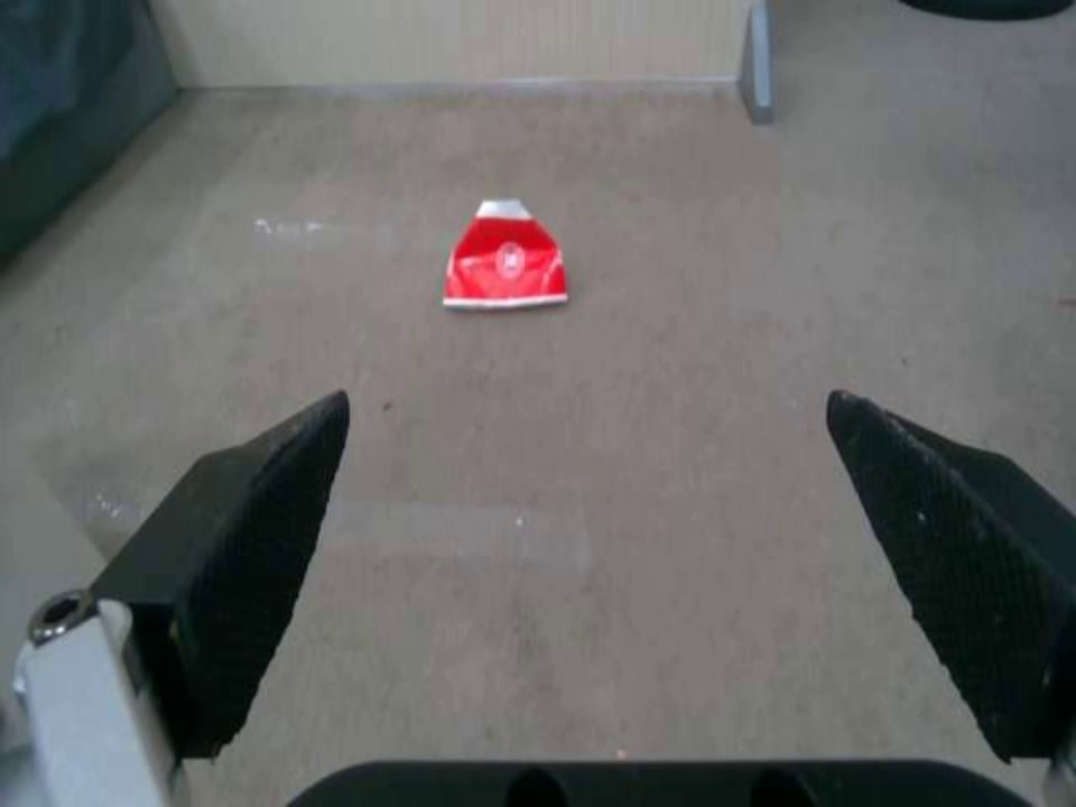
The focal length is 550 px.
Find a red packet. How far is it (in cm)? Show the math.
Position in the image: (506, 265)
Edge pixels: (452, 256), (560, 252)
Apparent size = √((560 − 452)² + (256 − 252)²) = 108 px
True size ≈ 14.4 cm
Depth = focal length × true size ÷ apparent size = 550 × 14.4 ÷ 108 = 73.3 cm
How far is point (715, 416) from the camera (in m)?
0.589
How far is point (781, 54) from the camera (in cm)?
114.9
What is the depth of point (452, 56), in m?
1.150
